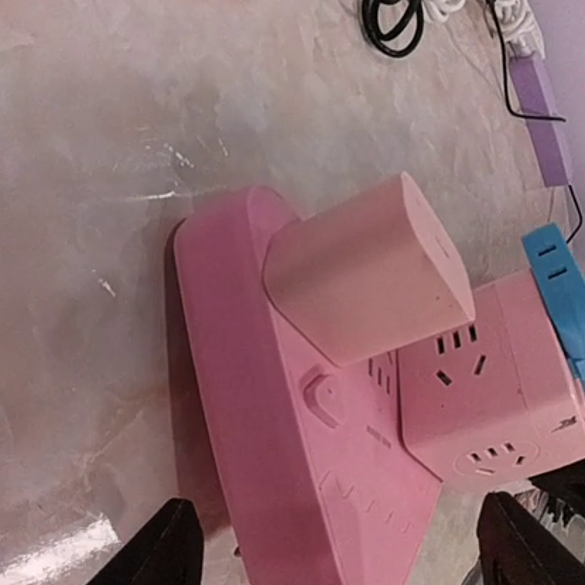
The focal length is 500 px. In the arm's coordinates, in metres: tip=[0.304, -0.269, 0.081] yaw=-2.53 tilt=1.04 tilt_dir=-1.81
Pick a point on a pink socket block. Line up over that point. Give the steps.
Pink socket block: at (495, 407)
Going straight down, the gripper lands at: (227, 491)
Gap right in the image ≈ 0.078 m
Gap up in the image ≈ 0.015 m
Image right, in the arm's axes = (cos(yaw), sin(yaw)) = (cos(-2.53), sin(-2.53)) = (-0.819, -0.574)
Image up, in the arm's axes = (-sin(yaw), cos(yaw)) = (0.574, -0.819)
Move = gap right * image right + gap up * image up = 0.078 * (-0.819, -0.574) + 0.015 * (0.574, -0.819) = (-0.055, -0.057) m
New position = tip + move = (0.304, -0.269) + (-0.055, -0.057) = (0.249, -0.326) m
Distance to move = sqrt((-0.055)^2 + (-0.057)^2) = 0.079 m
Already lined up (within 0.02 m)? 0.079 >= 0.02, so no
